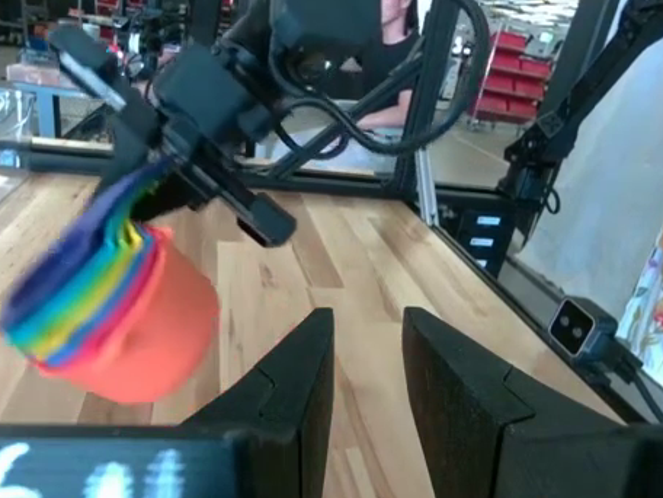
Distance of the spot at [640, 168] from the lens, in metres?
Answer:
Around 2.25 metres.
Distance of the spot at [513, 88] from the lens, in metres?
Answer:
About 4.59 metres from the camera.
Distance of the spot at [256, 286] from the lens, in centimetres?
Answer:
48 centimetres, roughly.
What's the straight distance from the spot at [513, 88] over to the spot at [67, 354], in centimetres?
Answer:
My estimate is 504 centimetres.
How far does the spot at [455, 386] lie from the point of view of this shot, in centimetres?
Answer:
7 centimetres from the camera.
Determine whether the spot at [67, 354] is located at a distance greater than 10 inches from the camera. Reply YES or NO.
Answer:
NO
